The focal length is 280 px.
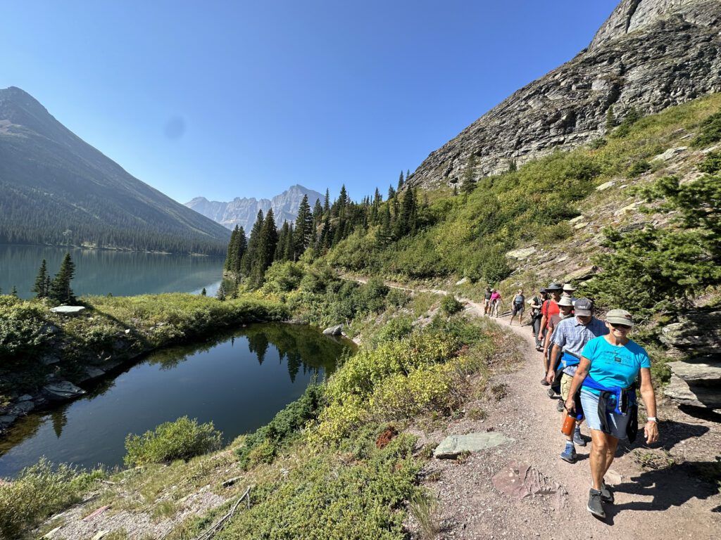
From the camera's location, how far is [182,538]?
223 inches

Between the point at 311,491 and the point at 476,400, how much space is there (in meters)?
4.68

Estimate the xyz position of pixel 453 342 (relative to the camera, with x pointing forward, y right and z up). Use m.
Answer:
(12.32, 4.14, -3.20)

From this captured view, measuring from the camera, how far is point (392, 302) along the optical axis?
27219 millimetres

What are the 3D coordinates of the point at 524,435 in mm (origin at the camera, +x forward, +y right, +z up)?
(5504, 3245, -3287)

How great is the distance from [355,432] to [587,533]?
550 cm

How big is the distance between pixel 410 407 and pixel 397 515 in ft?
12.7

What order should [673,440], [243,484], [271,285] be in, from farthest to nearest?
[271,285] → [243,484] → [673,440]

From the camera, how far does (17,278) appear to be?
199 feet

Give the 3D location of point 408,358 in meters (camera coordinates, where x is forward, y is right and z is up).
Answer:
(11.34, 1.94, -3.61)

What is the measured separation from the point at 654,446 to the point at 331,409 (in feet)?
24.3

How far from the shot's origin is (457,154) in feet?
221

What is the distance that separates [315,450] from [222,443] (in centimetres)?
713

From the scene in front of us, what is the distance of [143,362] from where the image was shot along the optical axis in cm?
2164

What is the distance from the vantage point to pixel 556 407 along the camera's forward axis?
20.7 feet

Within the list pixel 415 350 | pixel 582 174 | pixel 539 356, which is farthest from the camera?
pixel 582 174

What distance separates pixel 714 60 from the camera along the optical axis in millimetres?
39531

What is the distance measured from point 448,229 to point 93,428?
34.7 meters

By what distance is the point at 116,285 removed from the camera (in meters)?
65.3

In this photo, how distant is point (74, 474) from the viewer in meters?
9.77

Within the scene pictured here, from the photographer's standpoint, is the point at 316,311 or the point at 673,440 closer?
the point at 673,440

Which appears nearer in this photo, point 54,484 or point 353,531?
point 353,531

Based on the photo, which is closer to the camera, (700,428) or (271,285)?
(700,428)
